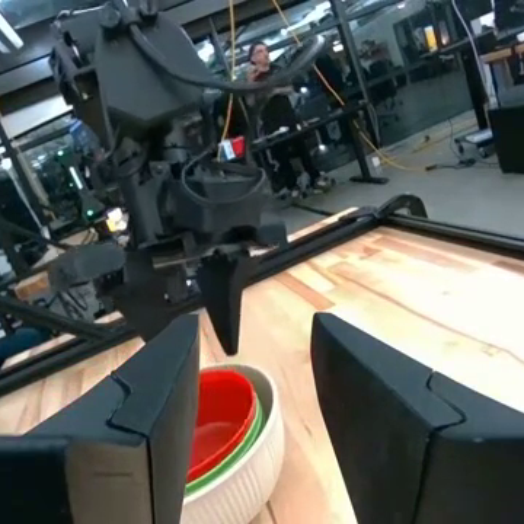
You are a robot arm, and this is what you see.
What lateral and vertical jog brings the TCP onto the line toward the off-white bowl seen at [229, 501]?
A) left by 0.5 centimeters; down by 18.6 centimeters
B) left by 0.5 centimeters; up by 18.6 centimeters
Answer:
A
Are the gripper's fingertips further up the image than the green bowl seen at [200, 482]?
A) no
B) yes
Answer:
B
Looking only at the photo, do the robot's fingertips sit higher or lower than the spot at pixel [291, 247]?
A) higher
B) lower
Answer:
B
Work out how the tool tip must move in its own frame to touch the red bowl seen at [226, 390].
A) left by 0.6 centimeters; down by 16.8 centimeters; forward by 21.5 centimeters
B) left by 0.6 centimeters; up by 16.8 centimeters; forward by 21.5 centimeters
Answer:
A
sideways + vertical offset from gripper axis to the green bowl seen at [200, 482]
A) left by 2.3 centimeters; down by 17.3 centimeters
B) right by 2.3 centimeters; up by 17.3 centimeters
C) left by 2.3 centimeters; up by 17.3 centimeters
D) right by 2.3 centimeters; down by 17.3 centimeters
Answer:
A
